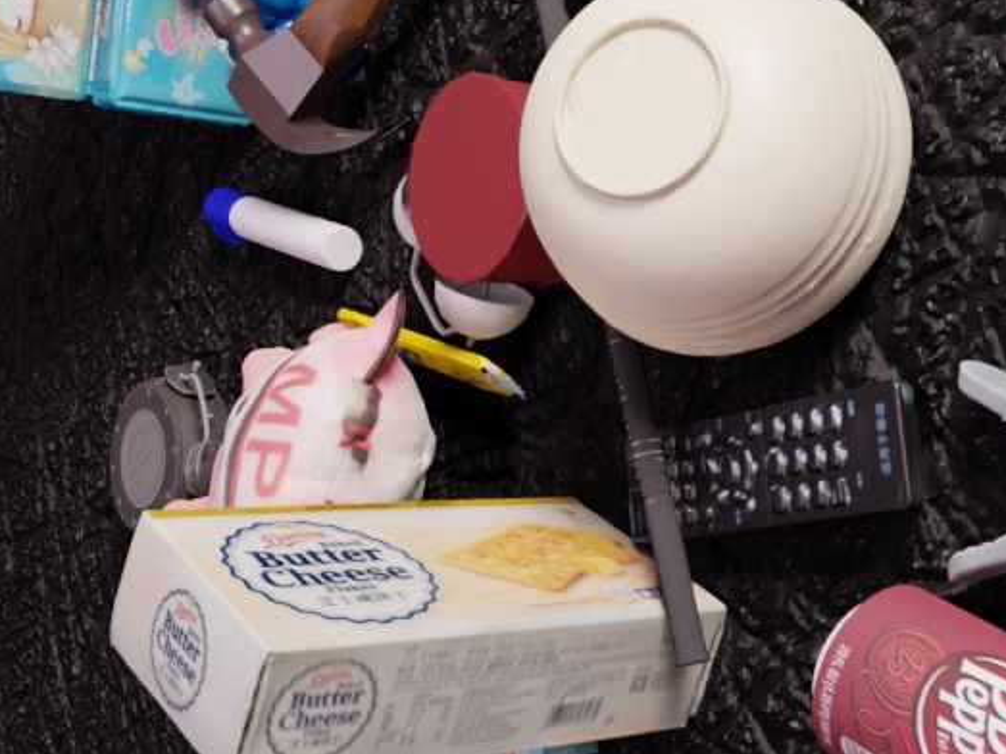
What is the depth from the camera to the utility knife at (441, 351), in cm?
82.7
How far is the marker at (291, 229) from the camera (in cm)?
95.3
